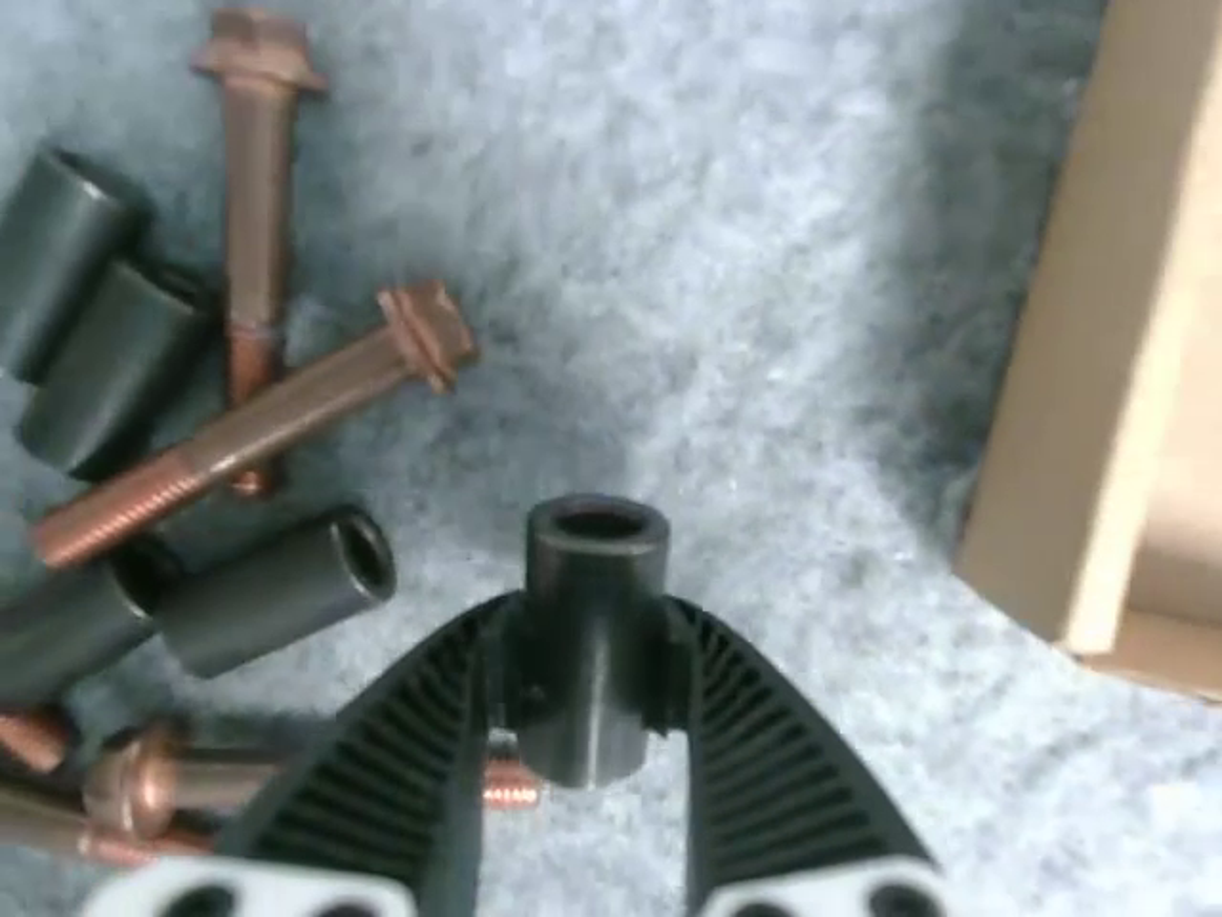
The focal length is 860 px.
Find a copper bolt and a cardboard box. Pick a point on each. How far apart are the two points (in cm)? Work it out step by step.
Copper bolt: at (426, 342), depth ≈ 12.9 cm
Cardboard box: at (1093, 535), depth ≈ 10.0 cm
Offset in the image plane ≈ 8.8 cm
Depth offset = 12.9 - 10.0 = 2.9 cm
Straight-line distance = sqrt(offset in the image plane^2 + depth offset^2) = sqrt(8.8^2 + 2.9^2) = 9.3 cm
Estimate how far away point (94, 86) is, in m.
0.141
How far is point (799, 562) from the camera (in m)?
0.144
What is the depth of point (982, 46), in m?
0.134
